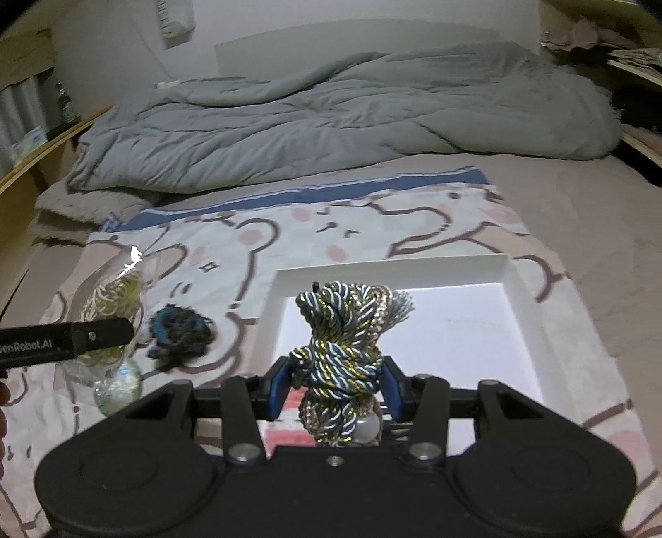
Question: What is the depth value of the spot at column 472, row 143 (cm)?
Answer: 69.6cm from the camera.

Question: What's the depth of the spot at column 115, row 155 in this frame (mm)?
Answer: The spot at column 115, row 155 sits about 617mm away.

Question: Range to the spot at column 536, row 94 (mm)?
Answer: It's roughly 685mm from the lens.

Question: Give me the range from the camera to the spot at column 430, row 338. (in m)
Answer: Around 0.346m.

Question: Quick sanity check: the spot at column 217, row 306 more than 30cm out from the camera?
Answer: yes

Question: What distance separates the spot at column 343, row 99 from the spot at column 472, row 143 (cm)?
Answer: Somewhere around 39.7cm.

